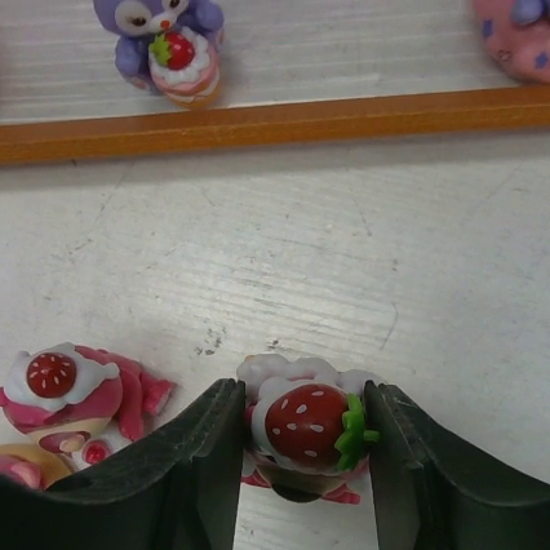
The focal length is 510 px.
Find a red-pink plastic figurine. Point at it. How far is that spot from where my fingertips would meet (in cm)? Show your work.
Where the fingertips would meet: pixel (299, 372), depth ≈ 14.9 cm
Red-pink plastic figurine: pixel (61, 394), depth ≈ 14.5 cm
Forward = object depth - fingertip depth = 14.5 - 14.9 = -0.4 cm
Right of the fingertips ≈ -6.9 cm
Down from the fingertips ≈ 0.6 cm
Distance = sqrt(forward^2 + right^2 + down^2) = sqrt((-0.4)^2 + (-6.9)^2 + 0.6^2) = 6.9 cm
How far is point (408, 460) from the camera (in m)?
0.085
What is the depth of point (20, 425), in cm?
15.2
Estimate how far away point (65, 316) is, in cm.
20.9
